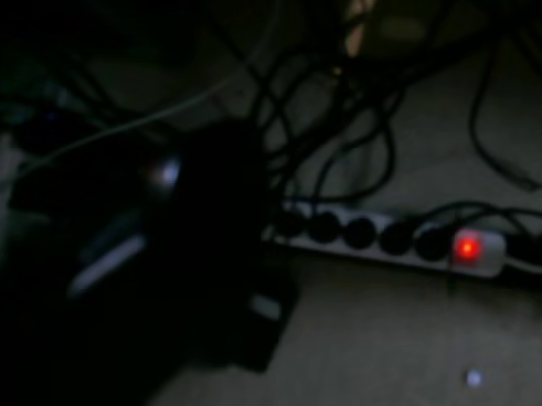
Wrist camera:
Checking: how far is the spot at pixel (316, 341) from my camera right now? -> Close to 0.734 metres.
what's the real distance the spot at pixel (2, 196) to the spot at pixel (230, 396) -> My estimate is 0.362 metres.
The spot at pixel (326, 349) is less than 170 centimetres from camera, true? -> yep
